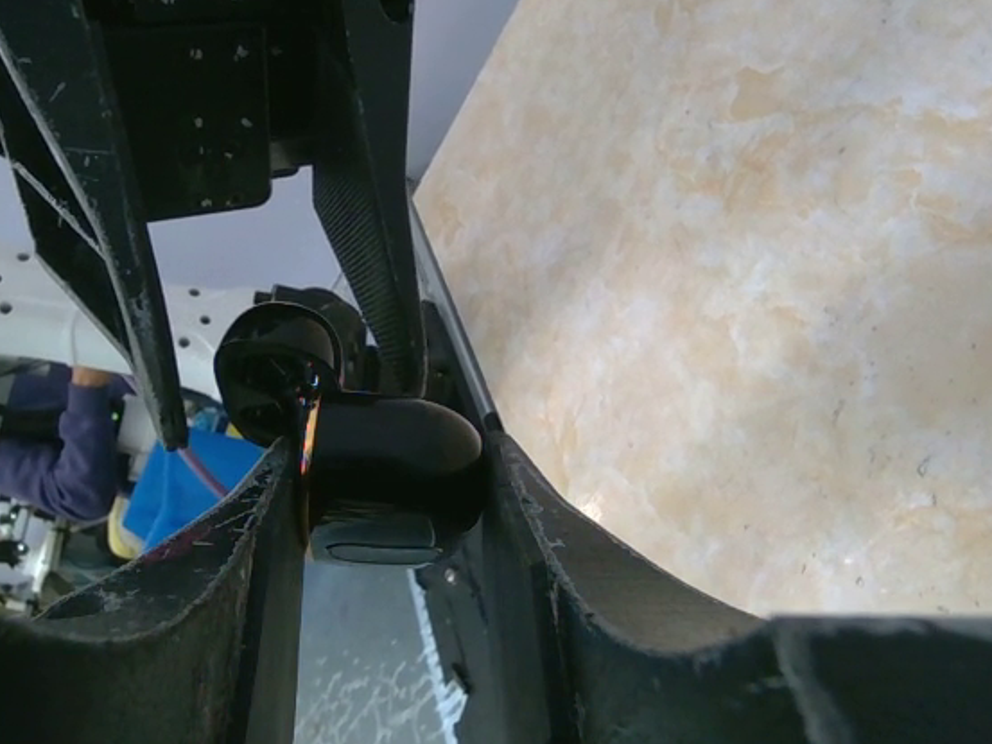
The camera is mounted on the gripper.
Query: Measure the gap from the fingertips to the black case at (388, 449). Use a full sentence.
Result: Distance from the claw tips to the black case at (388, 449) is estimated at 0.030 m.
